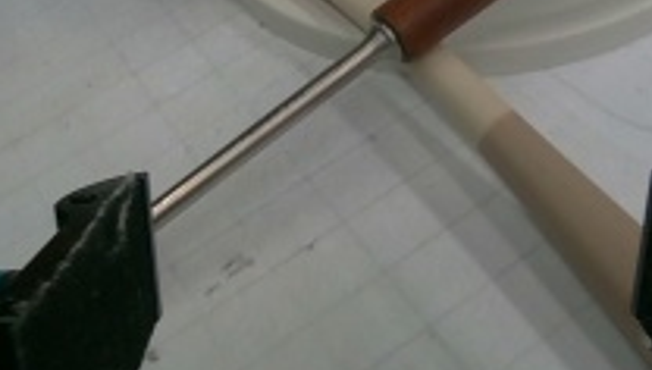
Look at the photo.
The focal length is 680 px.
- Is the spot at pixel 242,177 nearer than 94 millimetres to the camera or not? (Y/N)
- N
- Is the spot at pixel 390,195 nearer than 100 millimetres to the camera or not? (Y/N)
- N
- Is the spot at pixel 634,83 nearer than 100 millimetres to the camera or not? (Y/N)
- N
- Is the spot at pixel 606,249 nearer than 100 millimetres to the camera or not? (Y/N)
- N
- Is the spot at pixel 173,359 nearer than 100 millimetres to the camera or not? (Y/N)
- N
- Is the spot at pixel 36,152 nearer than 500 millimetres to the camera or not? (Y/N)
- Y
